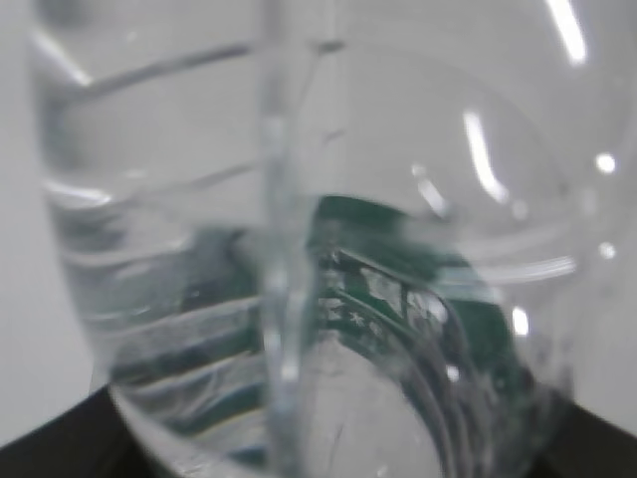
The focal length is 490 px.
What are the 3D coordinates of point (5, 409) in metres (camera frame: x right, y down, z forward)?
(-0.209, 0.125, 0.326)

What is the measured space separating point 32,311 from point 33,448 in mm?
332

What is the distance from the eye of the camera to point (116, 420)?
72 mm

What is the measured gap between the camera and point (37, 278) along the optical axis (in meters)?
0.355

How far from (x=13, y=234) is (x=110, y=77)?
0.123 metres

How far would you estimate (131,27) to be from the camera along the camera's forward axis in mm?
324

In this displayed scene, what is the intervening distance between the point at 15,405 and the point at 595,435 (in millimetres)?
377

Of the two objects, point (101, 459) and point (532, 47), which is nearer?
point (101, 459)

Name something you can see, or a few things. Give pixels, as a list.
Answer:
- green label (398, 289)

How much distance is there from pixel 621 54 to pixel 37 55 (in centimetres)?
38.6

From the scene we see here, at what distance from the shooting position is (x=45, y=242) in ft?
1.189

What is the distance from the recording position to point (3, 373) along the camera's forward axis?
1.062 ft

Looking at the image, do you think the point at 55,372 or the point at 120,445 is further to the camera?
the point at 55,372

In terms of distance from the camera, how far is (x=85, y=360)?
422 millimetres

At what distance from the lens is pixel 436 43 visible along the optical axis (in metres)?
0.332

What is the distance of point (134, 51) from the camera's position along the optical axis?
323 millimetres

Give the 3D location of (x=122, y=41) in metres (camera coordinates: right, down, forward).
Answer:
(-0.130, -0.118, 0.323)

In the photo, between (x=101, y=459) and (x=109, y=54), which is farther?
(x=109, y=54)
